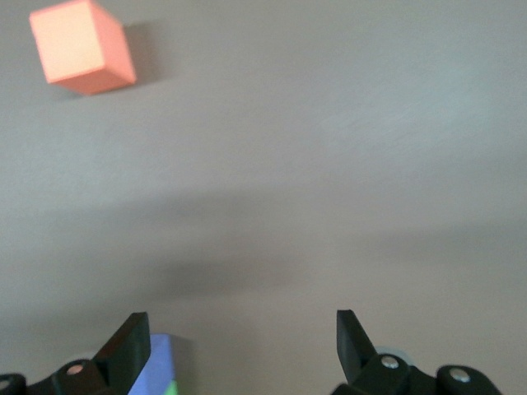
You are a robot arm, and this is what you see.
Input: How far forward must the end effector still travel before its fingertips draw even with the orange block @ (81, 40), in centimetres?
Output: About 14.3 centimetres along the axis.
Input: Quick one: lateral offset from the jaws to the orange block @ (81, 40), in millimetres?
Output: It comes to 153 millimetres left.
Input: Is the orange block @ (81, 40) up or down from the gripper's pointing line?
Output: The gripper should go up.
